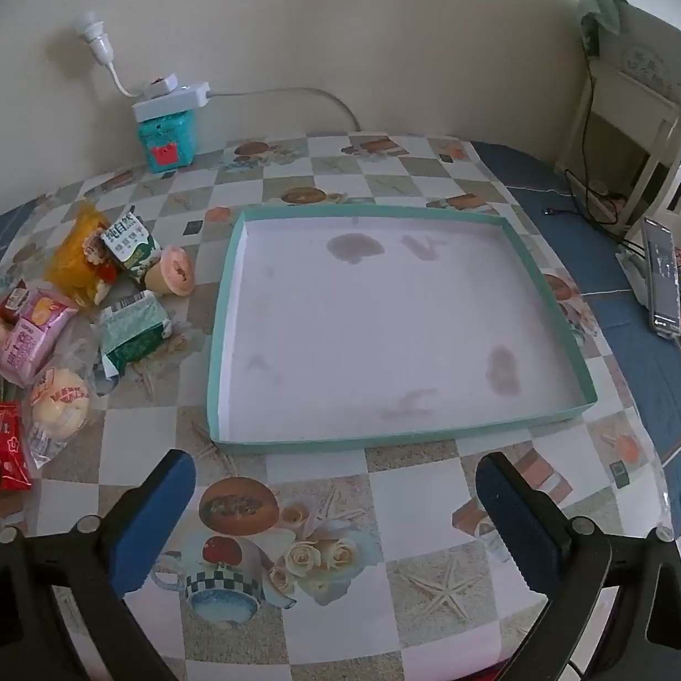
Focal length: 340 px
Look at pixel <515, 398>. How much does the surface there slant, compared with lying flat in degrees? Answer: 2
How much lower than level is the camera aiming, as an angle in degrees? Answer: 56
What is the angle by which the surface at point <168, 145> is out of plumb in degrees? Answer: 7
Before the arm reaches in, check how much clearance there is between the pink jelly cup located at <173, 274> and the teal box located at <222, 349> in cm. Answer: 3
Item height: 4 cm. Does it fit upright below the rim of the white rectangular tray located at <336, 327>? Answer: no
